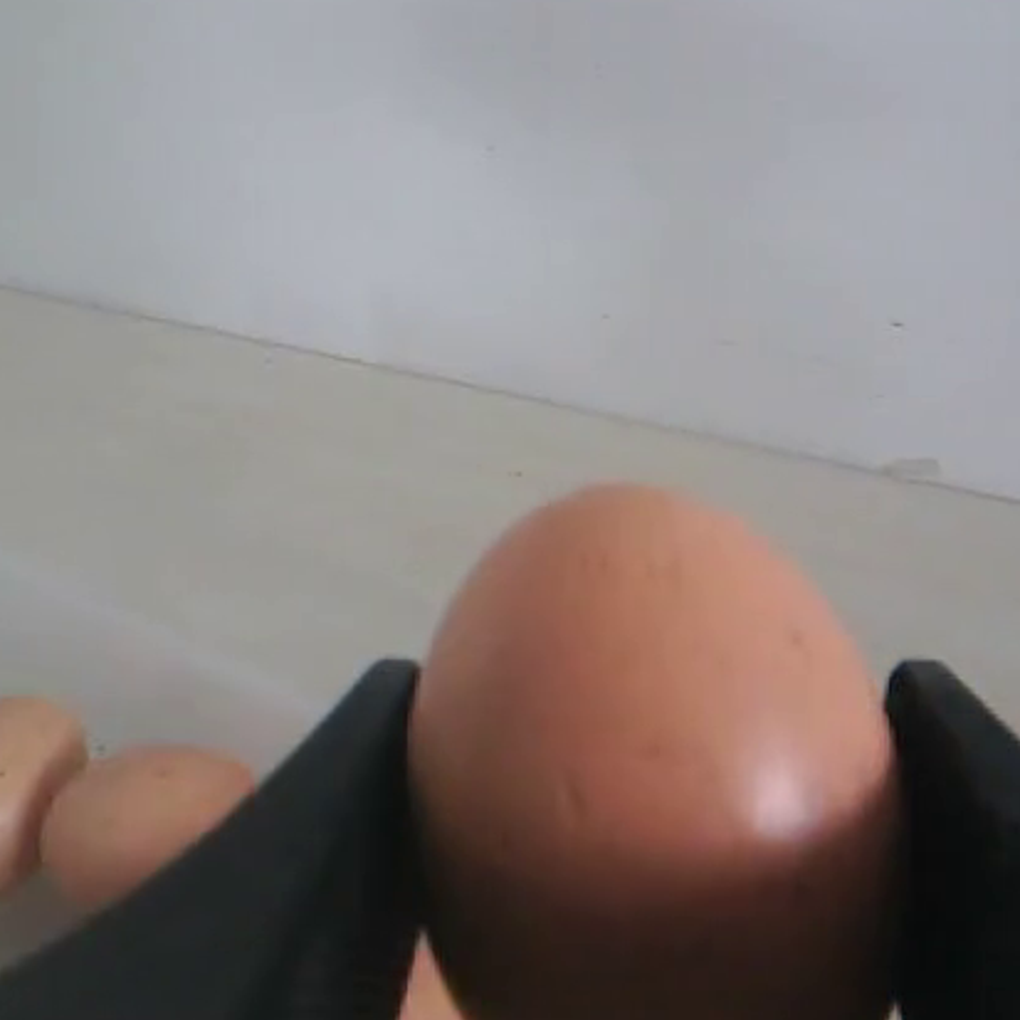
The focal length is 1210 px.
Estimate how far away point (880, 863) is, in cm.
9.4
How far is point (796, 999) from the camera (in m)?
0.086
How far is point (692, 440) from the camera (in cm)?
49.9
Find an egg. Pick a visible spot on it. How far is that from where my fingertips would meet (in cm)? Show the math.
Where the fingertips would meet: pixel (659, 748), depth: about 12.0 cm
Egg: pixel (655, 803), depth: about 8.4 cm
Forward = object depth - fingertip depth = 8.4 - 12.0 = -3.6 cm
Right of the fingertips: about 0.0 cm
Down from the fingertips: about -0.6 cm
Distance = sqrt(forward^2 + right^2 + down^2) = sqrt((-3.6)^2 + 0.0^2 + (-0.6)^2) = 3.6 cm
